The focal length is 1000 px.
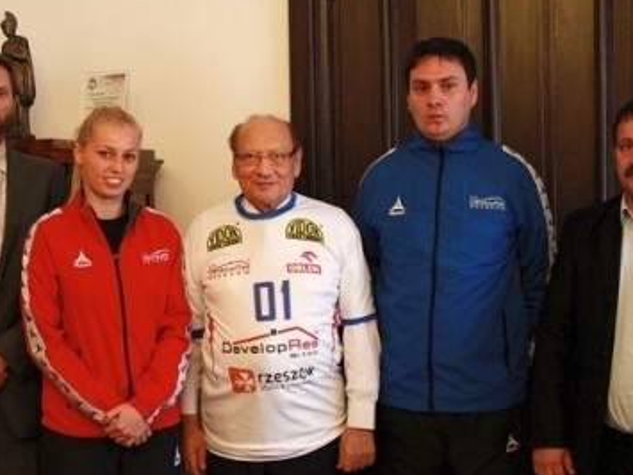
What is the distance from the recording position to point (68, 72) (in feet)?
9.98

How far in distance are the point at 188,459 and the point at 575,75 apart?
145 cm

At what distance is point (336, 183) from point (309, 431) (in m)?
0.83

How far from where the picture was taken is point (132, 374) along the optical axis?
7.49 feet

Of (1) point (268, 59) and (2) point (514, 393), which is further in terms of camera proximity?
(1) point (268, 59)

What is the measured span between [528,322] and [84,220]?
3.58ft

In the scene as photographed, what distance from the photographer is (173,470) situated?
2.37 meters

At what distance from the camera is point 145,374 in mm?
2292

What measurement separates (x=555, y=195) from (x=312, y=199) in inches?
25.9

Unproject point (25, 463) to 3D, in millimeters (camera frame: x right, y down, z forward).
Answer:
(-718, 559, 2424)

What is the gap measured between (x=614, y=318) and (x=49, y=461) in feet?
4.32

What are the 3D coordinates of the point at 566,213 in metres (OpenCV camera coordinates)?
(0.67, -0.06, 2.80)

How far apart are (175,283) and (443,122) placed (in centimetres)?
74

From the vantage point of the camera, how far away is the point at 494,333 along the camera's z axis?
240 centimetres

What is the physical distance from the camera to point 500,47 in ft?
9.21

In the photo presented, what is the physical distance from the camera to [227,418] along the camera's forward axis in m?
2.36

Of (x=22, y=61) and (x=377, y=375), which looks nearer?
(x=377, y=375)

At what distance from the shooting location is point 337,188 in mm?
2913

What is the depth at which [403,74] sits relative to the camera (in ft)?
9.24

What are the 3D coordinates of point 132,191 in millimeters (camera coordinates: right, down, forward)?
(-520, -129, 2812)

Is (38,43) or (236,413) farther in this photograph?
(38,43)
